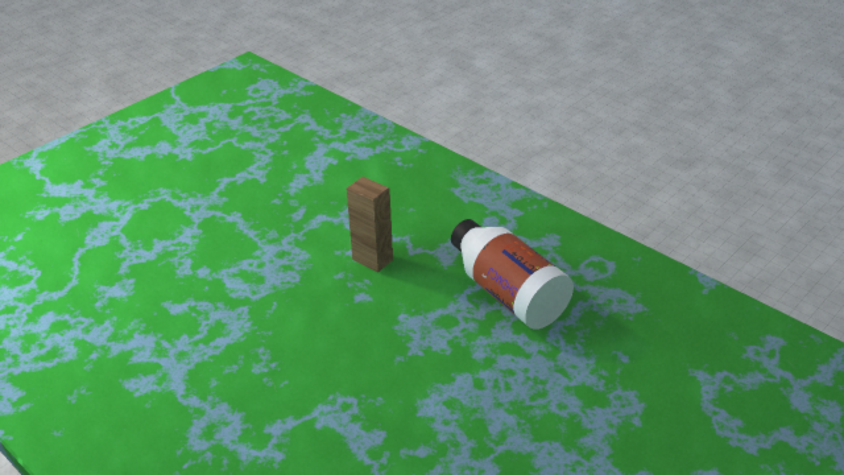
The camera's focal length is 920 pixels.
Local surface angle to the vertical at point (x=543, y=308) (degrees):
0
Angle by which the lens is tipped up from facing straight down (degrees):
51
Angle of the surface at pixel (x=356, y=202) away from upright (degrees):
0
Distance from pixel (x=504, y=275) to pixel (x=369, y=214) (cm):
13.2
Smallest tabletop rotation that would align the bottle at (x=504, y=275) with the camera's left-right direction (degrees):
54
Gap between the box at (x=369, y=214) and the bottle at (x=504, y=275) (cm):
5.4
